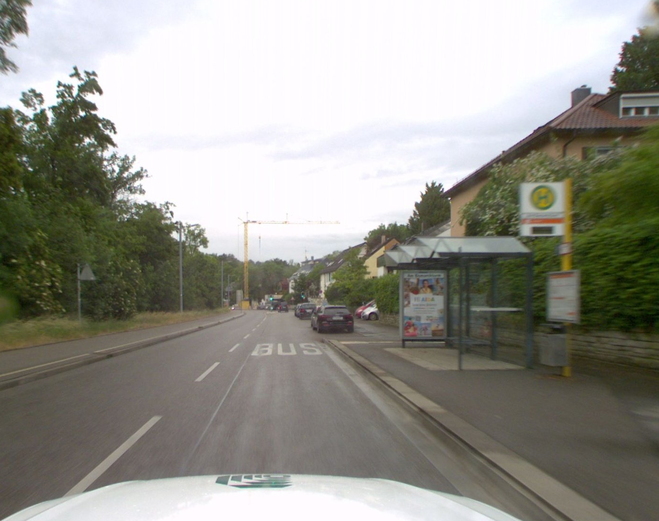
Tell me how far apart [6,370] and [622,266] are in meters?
12.4

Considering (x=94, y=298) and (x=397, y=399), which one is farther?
(x=94, y=298)

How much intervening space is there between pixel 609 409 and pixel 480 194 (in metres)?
13.1

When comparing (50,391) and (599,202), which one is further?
(599,202)

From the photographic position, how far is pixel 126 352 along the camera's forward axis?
45.0 feet

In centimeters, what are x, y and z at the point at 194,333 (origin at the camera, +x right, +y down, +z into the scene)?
(-790, 412, 2519)

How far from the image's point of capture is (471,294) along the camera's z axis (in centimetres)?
1434

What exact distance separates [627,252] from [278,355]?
27.4 feet

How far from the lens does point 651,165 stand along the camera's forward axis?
1081cm

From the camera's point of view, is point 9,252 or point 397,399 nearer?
point 397,399

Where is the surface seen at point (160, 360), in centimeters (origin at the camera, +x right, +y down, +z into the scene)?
(-468, 268, 1171)

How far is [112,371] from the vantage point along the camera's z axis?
30.9 ft

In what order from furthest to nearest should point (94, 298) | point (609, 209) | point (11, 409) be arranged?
point (94, 298) > point (609, 209) > point (11, 409)

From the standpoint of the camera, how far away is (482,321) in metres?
14.4

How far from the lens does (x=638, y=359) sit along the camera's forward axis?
32.7 ft

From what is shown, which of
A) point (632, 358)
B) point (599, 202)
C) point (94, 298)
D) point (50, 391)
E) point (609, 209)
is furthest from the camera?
point (94, 298)

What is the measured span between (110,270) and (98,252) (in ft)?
4.47

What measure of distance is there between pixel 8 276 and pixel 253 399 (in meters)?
13.9

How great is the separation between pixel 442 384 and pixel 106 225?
3241cm

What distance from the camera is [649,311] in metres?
9.72

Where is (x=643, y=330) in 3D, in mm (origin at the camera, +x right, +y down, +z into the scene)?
(5814, 1374, 9912)

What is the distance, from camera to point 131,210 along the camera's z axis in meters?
44.8

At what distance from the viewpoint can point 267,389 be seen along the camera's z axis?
7.85 meters
